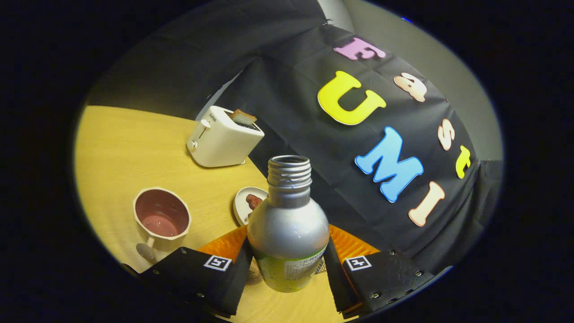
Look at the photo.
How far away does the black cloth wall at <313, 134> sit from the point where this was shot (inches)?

26.5 in.

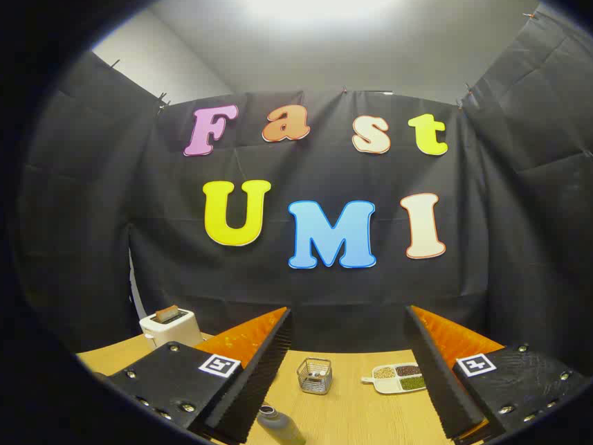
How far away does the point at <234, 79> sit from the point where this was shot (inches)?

80.2 in.

